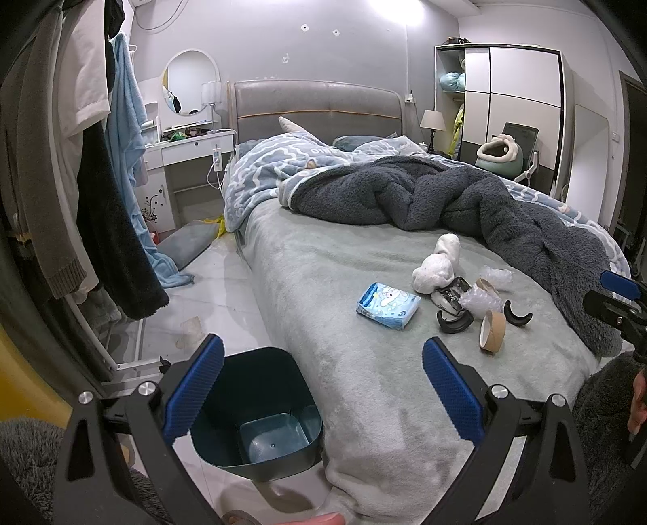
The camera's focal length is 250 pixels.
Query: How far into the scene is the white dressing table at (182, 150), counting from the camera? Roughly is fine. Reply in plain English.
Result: From where the picture was taken, the white dressing table at (182, 150) is about 125cm away.
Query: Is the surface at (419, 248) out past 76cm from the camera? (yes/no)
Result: No
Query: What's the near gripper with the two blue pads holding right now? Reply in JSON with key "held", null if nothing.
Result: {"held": null}
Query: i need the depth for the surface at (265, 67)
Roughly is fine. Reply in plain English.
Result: From the viewpoint of this photo, the surface at (265, 67) is 140cm away.
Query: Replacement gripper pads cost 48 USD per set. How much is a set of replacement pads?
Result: 48 USD per set
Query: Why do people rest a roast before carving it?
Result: Resting lets the juices settle back into the meat, so less runs out when it's cut.
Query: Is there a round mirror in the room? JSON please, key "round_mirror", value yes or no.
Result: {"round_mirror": "yes"}
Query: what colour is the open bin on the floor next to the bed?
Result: The bin is dark green.
